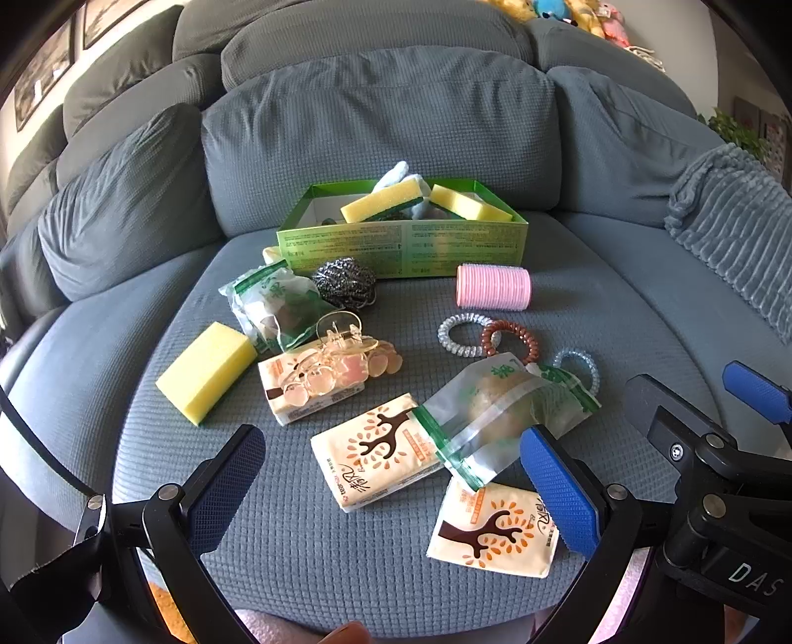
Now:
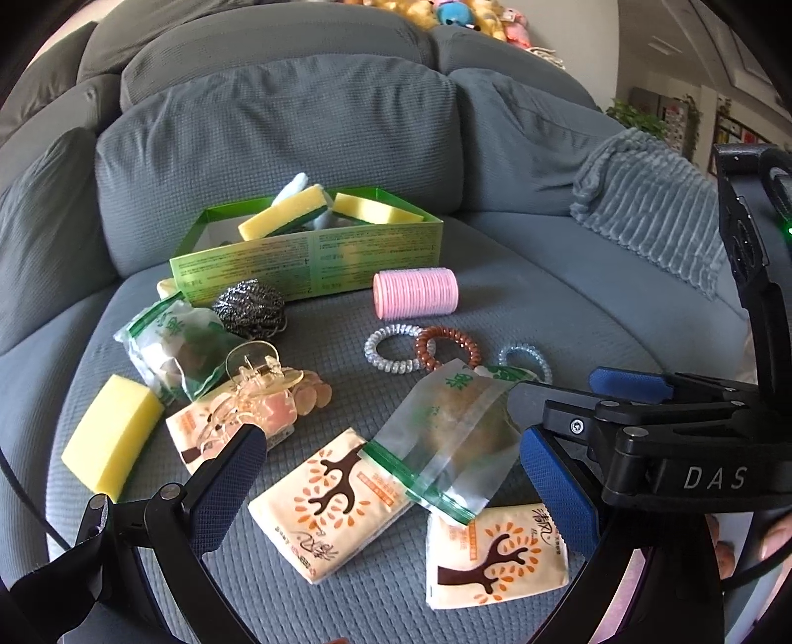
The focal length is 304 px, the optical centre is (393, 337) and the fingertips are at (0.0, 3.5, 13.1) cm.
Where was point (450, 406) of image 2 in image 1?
[489, 390]
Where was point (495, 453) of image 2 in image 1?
[516, 437]
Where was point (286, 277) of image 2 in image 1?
[380, 258]
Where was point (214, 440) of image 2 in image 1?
[296, 384]
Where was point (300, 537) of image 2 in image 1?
[344, 469]
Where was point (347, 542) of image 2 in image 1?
[379, 481]
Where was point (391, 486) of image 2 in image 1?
[426, 445]
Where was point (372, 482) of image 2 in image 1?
[412, 439]
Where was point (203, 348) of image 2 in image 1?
[300, 310]
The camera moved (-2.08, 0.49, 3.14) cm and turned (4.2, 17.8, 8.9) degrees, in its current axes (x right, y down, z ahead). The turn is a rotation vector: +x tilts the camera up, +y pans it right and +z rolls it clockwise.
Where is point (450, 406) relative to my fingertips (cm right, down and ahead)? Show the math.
Match in image 1: (489, 390)
Lens distortion: too large to triangulate
Depth: about 14.3 cm
Right of the camera = (x - centre x) * depth / focal length = (450 - 393) * 14.3 / 304 = 2.7 cm
Down from the camera = (y - centre y) * depth / focal length = (406 - 337) * 14.3 / 304 = 3.2 cm
From the fingertips = (right, down, depth) - fingertips = (2.7, 3.2, 14.3) - (0.0, 3.5, 13.1) = (2.7, -0.3, 1.2) cm
Between the fingers? maybe
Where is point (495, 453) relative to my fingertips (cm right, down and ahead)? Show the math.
Match in image 1: (516, 437)
Lens distortion: too large to triangulate
Depth: about 12.7 cm
Right of the camera: about 4.7 cm
Down from the camera: about 5.3 cm
From the fingertips = (right, down, depth) - fingertips = (4.7, 5.3, 12.7) - (0.0, 3.5, 13.1) = (4.7, 1.8, -0.4) cm
Between the fingers? maybe
